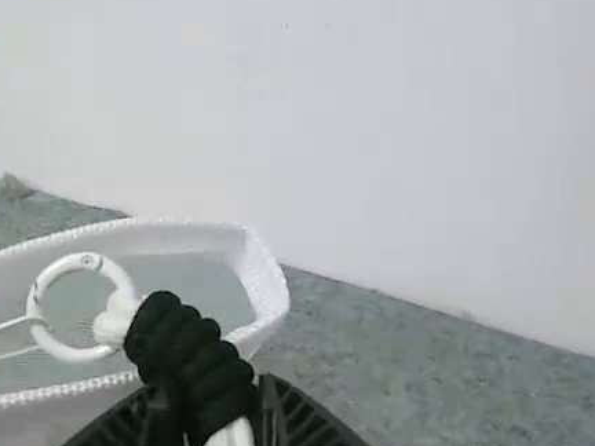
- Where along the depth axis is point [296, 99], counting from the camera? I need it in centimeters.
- about 45.5 cm
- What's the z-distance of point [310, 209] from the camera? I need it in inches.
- about 19.5 in
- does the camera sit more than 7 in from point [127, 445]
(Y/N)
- N
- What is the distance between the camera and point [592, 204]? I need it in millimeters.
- about 428 mm
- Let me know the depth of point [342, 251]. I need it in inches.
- about 19.7 in
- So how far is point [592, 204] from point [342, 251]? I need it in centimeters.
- about 17.9 cm
